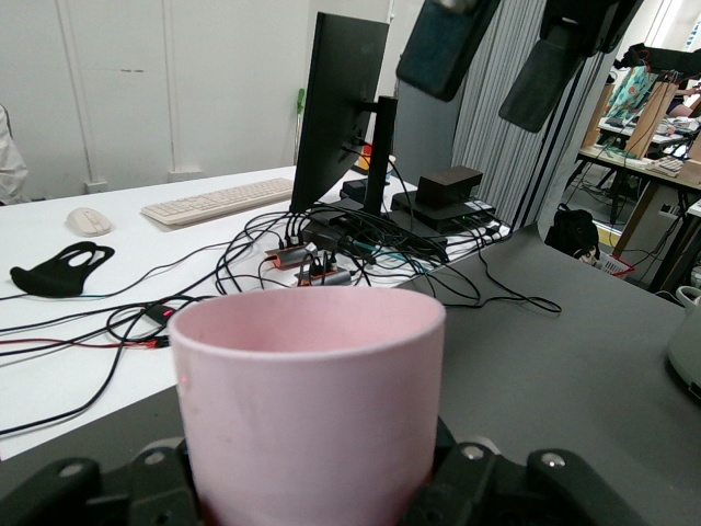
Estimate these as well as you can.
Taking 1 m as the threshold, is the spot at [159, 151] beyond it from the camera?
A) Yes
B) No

A)

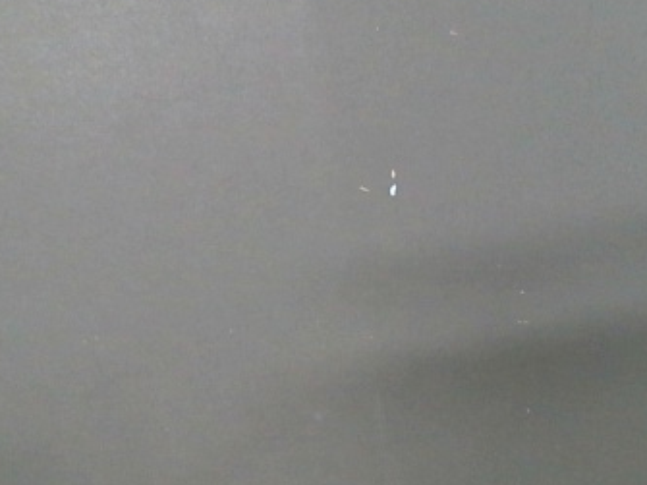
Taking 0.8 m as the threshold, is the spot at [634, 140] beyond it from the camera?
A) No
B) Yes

A)

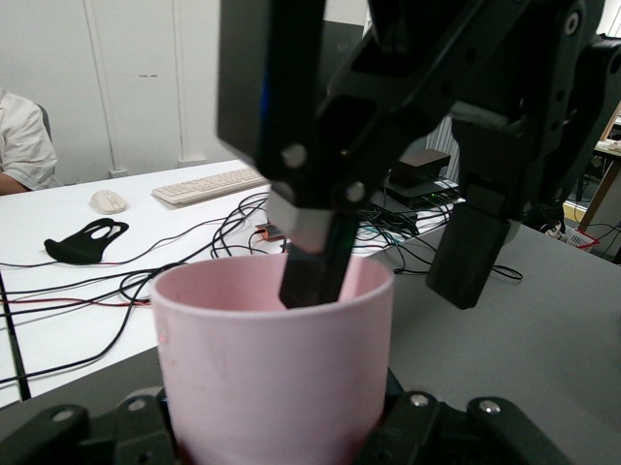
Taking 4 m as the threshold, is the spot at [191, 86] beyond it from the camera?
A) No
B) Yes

A)

